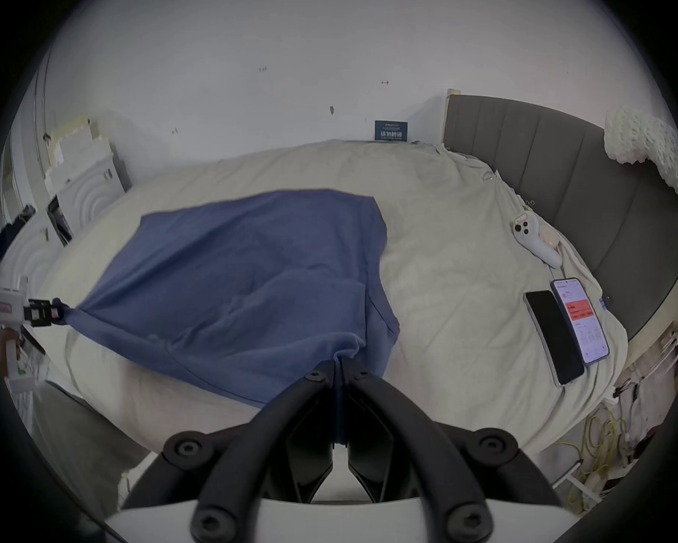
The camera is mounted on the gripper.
Prompt: What's the z-distance of pixel 184,193 from the camera in cm? Digits only.
Response: 57

Prompt: Check: pixel 315,260 nearer than 40 cm to camera?
Response: Yes

Prompt: How far is pixel 177,385 from pixel 296,408 in cm? Digits only.
Response: 23

Prompt: Give me the depth of pixel 177,385. (Unit: cm) Digits only.
Response: 18

Prompt: Say the depth of pixel 296,408. (Unit: cm) Digits only.
Response: 6

Prompt: How far away from the viewer does pixel 406,155 sit in cm? Digits only.
Response: 67

